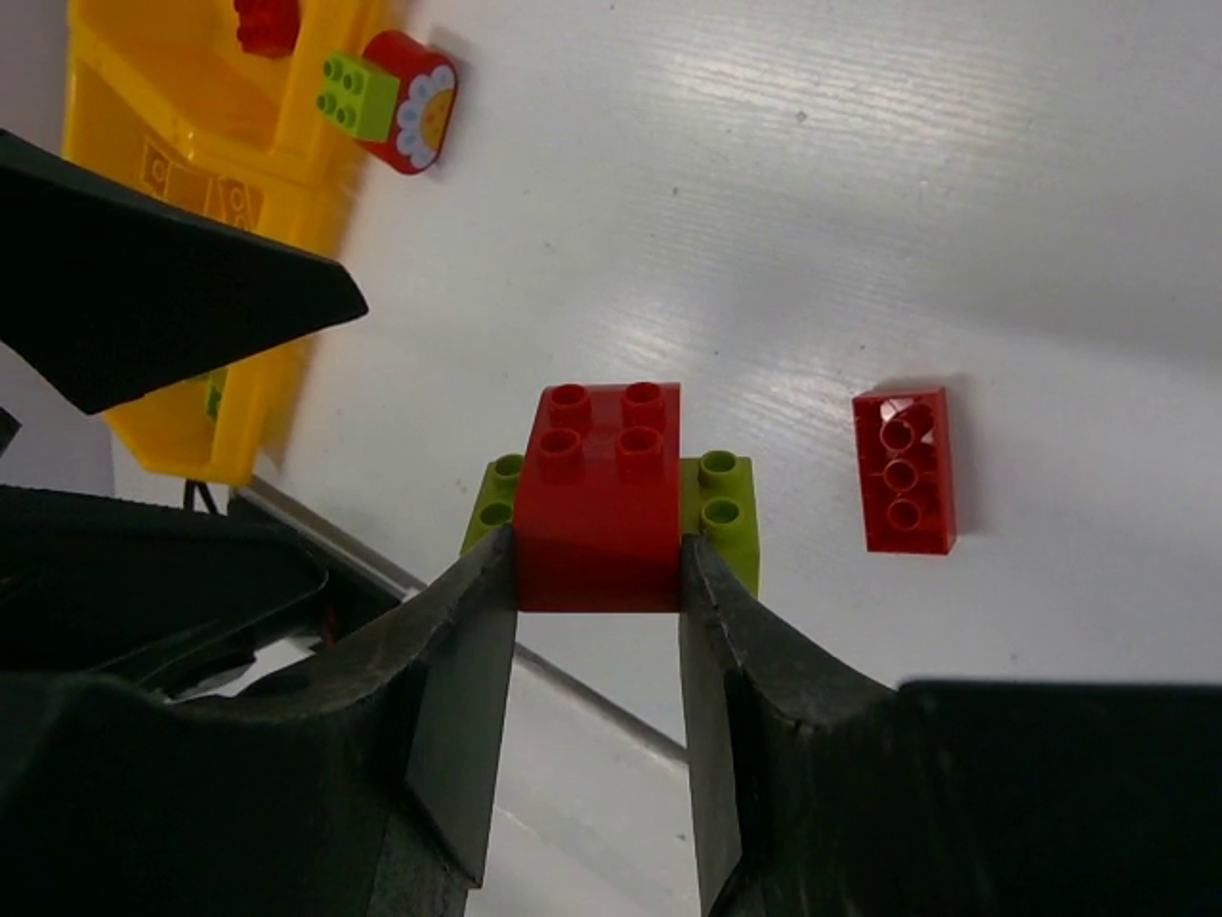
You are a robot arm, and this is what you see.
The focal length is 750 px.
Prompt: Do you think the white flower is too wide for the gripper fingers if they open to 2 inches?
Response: no

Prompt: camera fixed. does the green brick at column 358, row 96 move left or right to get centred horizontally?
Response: right

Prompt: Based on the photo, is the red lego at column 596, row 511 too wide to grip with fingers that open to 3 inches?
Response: no

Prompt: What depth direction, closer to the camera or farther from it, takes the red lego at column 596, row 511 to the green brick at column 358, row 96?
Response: farther

